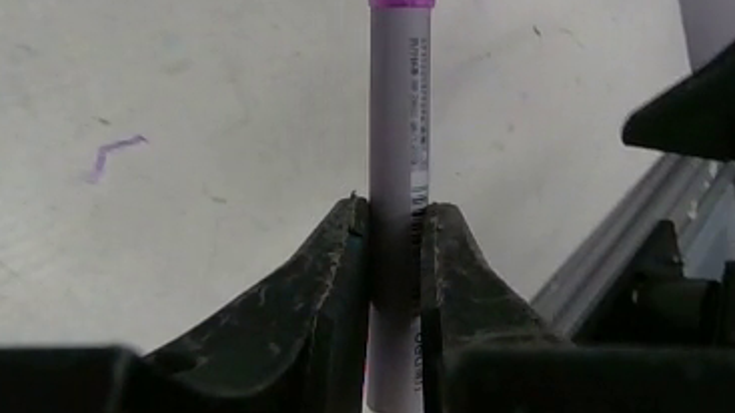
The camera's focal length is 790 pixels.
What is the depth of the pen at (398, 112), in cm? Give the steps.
Actual size: about 1.1 cm
Opposite edges: (368, 112), (428, 113)
Size in the image = sqrt((428 - 368)^2 + (113 - 112)^2) = 60 px
Depth = focal length * actual size / size in the image = 790 * 1.1 / 60 = 14.5 cm
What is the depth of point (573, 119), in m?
0.549
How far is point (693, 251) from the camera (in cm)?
73.3
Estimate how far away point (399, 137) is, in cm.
13.8
